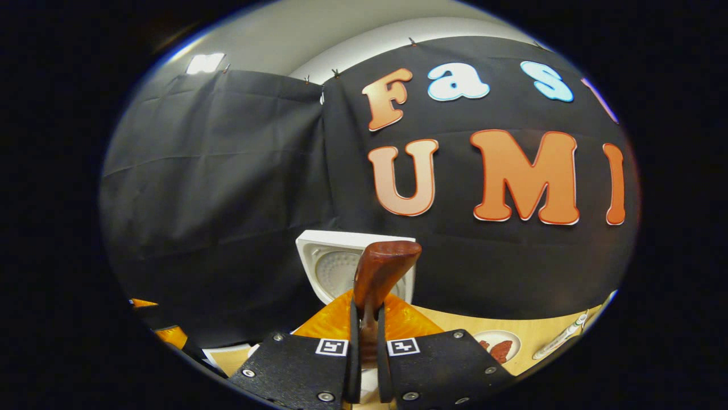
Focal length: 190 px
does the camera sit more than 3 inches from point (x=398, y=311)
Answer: Yes
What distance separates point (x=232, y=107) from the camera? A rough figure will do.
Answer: 23 inches
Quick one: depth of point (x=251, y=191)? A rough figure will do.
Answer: 29 inches
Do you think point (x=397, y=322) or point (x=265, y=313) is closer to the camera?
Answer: Point (x=397, y=322)
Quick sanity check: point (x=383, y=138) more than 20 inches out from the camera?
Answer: Yes
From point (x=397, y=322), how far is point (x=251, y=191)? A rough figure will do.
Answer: 34 inches
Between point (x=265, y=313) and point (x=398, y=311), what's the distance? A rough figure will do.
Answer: 41 inches
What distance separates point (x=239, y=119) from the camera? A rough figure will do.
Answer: 25 inches
